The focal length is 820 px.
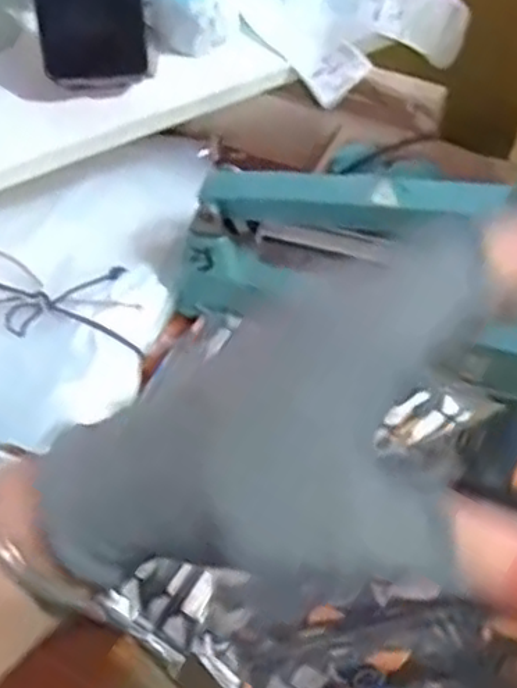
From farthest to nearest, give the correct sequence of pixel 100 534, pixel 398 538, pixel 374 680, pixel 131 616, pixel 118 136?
pixel 118 136, pixel 131 616, pixel 374 680, pixel 100 534, pixel 398 538

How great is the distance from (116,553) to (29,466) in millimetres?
37

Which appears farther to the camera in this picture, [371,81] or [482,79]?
[482,79]

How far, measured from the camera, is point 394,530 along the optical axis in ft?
0.658

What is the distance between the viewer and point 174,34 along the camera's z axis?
63.1cm

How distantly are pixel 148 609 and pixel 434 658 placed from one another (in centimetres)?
23.9

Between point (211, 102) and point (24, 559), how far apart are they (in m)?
0.475

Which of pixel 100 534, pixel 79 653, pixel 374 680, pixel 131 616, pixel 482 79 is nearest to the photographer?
pixel 100 534

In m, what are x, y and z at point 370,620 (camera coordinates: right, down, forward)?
(0.037, 0.092, 0.271)

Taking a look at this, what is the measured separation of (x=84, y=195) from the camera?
672 mm

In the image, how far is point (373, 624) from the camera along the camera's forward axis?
271 mm

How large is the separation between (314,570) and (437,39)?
58.8 centimetres

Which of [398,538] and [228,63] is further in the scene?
[228,63]

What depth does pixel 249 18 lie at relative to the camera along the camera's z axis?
0.657 m

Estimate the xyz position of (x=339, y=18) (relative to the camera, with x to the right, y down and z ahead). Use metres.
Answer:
(0.065, -0.261, 0.659)

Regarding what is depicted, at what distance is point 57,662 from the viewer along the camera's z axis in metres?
0.529

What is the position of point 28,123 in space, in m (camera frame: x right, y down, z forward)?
(-0.173, -0.166, 0.618)

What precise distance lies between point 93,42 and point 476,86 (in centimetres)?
76.0

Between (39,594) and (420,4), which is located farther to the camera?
(420,4)

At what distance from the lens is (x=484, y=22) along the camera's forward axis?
1.151 meters

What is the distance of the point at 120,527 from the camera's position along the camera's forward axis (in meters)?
0.224

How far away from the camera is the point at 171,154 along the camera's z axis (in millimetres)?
713

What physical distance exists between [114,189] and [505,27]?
0.725 m
